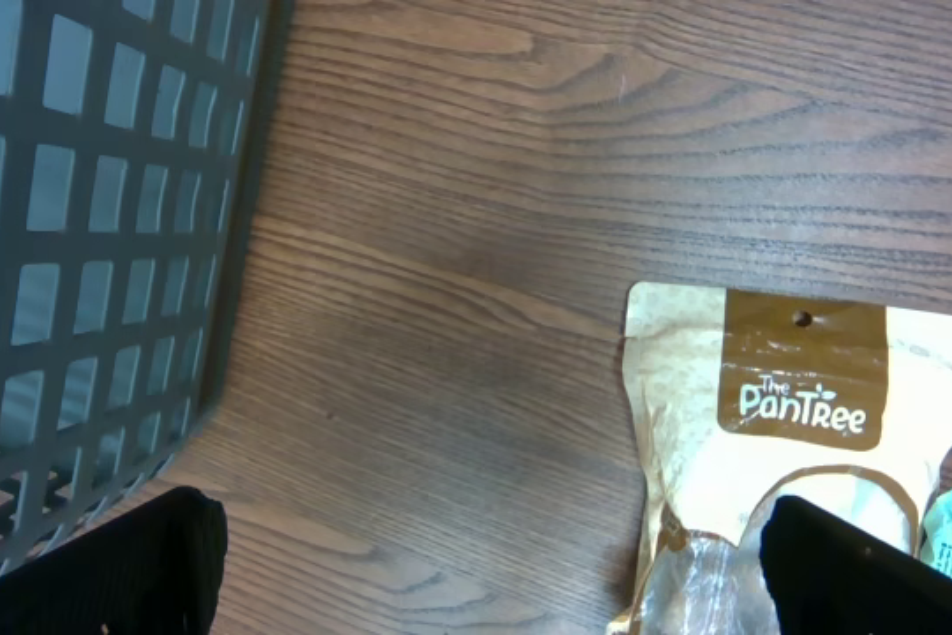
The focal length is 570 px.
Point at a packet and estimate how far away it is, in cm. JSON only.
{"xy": [808, 397], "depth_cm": 24.6}
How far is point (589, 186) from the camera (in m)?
0.28
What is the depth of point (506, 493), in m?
0.30
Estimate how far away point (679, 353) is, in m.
0.26
